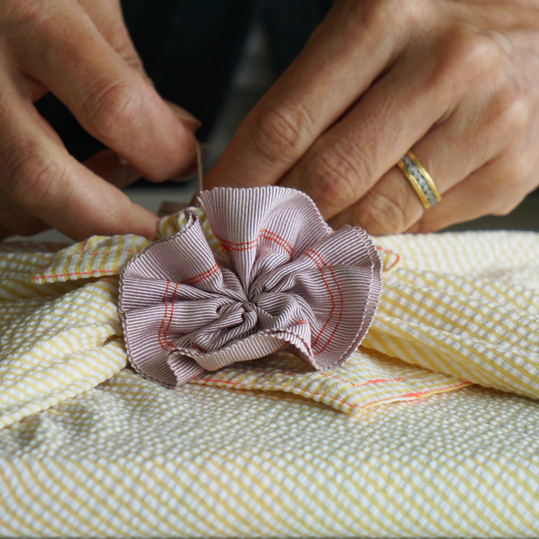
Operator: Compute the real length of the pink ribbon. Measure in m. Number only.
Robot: 0.072
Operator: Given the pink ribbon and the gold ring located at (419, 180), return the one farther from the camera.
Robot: gold ring
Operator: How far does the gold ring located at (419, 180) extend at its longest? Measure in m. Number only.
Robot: 0.020
